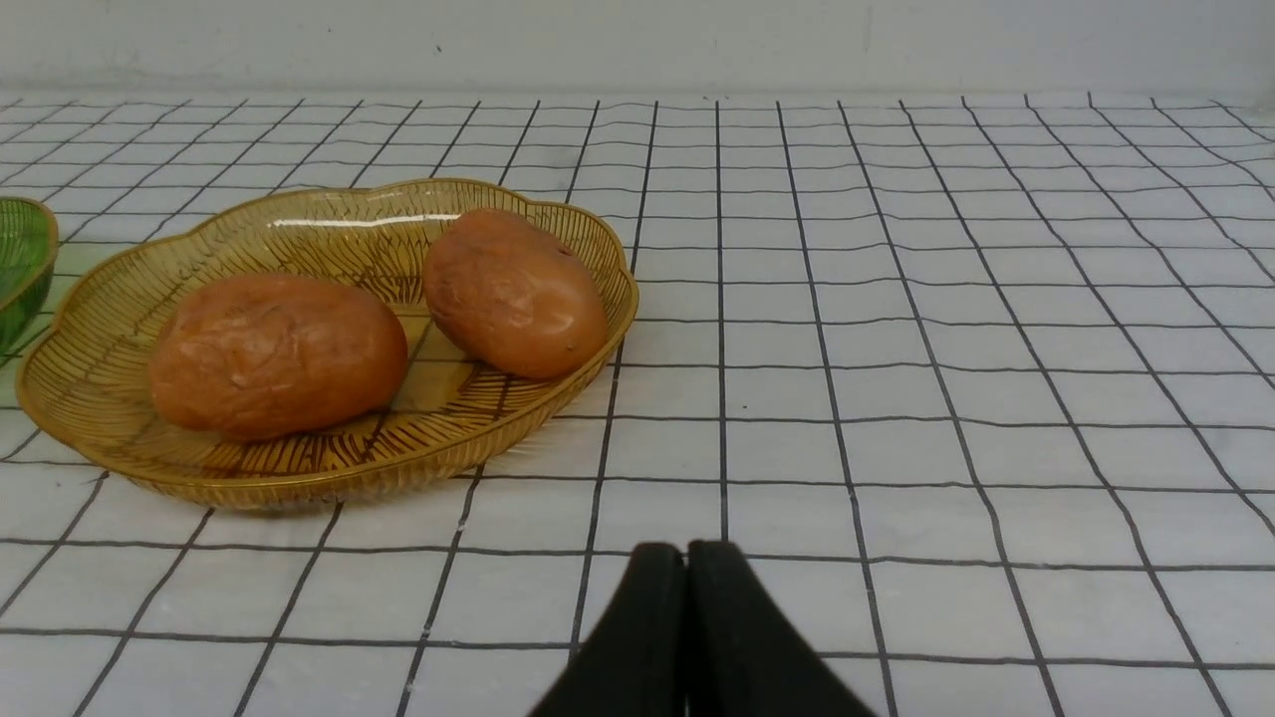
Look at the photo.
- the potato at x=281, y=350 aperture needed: 6.4 centimeters
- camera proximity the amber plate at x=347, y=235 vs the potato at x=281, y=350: the potato
